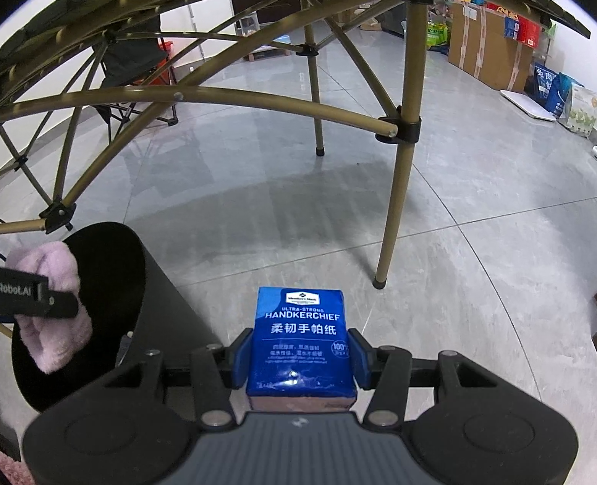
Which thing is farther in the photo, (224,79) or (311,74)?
(224,79)

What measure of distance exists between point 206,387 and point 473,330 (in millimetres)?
507

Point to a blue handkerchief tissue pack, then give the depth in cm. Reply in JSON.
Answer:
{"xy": [302, 336], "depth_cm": 13.0}

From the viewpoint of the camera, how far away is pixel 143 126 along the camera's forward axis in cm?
21.1

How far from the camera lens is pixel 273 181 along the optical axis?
2.319ft

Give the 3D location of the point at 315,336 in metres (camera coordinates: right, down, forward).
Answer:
(0.008, 0.045, 0.131)

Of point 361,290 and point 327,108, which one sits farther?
point 361,290

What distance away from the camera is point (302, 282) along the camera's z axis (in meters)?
0.52

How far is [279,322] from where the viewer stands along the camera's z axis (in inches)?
5.38

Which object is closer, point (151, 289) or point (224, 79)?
point (151, 289)

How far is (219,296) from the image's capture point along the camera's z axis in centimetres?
51.5

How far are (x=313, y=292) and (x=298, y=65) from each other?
160.6 centimetres

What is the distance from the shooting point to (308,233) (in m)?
0.59

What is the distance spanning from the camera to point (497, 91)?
3.899ft

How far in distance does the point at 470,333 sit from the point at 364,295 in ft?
0.69

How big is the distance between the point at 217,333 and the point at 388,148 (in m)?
0.67

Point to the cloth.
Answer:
(52,321)

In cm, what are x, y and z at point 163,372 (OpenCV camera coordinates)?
(-4.4, 4.1, 7.8)

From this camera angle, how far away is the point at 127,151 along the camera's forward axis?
95.8 centimetres
